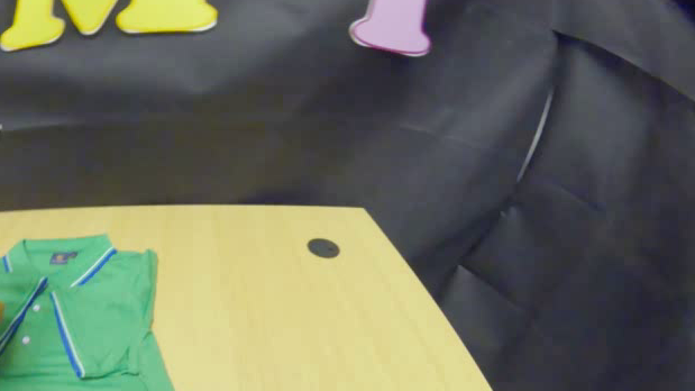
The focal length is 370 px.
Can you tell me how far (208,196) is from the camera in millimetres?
622

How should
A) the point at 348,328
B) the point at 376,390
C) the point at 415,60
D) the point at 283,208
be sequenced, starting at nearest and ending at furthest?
the point at 376,390 → the point at 348,328 → the point at 415,60 → the point at 283,208

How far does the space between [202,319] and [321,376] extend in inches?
6.22

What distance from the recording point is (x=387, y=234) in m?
0.801

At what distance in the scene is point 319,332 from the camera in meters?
0.396

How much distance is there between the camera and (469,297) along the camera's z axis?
0.931 meters

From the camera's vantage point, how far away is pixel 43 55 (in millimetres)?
376

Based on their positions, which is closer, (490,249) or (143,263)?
(143,263)

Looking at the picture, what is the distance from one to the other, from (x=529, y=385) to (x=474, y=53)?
2.888 feet

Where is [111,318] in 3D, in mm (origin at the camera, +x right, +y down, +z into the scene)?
(-260, 148, 316)

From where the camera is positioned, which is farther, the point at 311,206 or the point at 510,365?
the point at 510,365

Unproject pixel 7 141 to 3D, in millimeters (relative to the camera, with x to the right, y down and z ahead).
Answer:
(-536, -150, 399)

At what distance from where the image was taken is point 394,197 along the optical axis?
0.755 meters

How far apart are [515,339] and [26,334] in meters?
1.016

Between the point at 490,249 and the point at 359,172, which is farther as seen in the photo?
the point at 490,249

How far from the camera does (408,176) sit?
0.737 meters

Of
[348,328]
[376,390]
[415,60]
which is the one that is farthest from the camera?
[415,60]

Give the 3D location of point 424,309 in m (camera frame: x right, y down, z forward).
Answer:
(0.117, 0.175, 0.487)

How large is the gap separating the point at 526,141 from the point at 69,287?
93.1cm

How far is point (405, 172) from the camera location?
28.74 inches

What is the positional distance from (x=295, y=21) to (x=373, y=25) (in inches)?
5.05

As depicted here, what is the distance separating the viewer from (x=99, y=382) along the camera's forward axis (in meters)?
0.233

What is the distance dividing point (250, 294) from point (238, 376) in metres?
0.144
